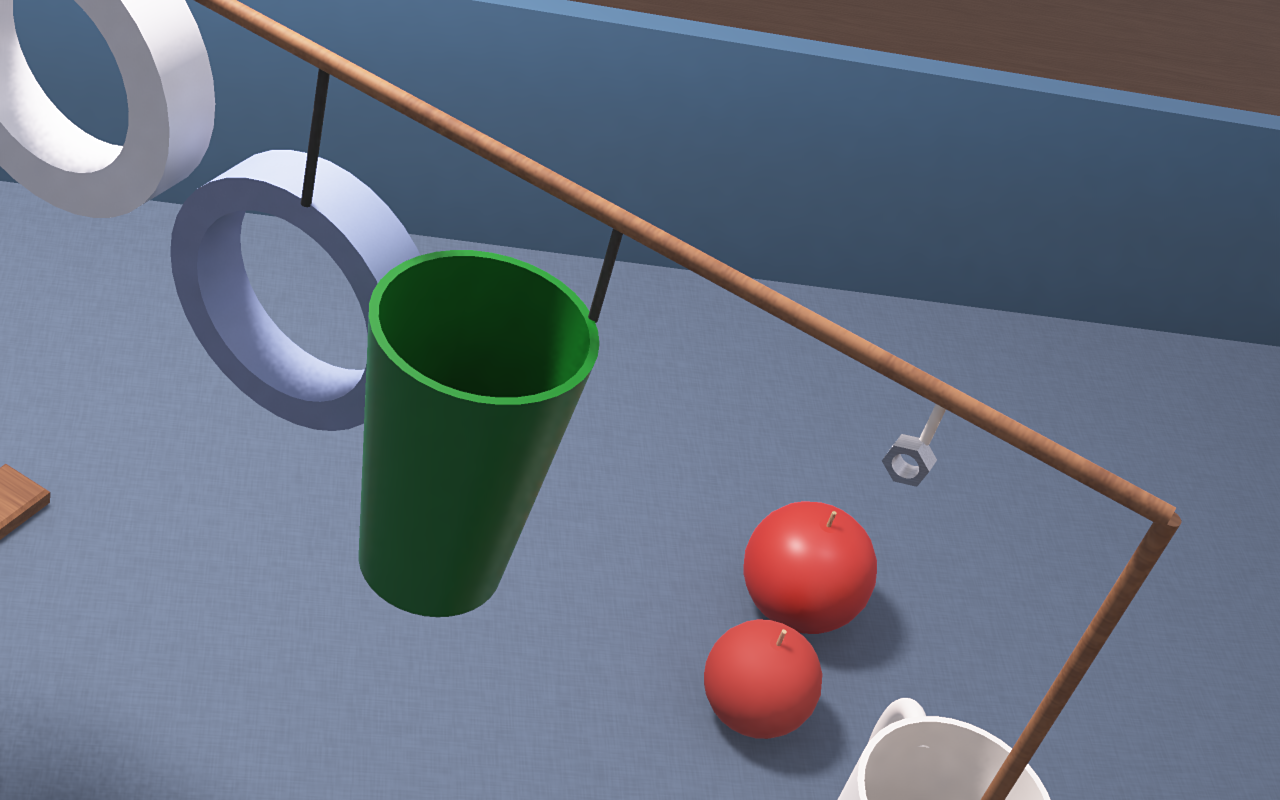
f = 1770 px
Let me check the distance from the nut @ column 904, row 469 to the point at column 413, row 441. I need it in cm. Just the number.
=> 14.7
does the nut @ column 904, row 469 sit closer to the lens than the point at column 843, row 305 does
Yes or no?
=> yes
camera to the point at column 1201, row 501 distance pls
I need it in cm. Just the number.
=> 114.1
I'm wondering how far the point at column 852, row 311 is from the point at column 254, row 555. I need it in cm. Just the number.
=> 46.6
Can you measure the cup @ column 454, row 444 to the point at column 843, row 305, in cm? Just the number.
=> 70.6
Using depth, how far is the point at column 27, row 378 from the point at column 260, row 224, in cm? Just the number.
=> 20.1
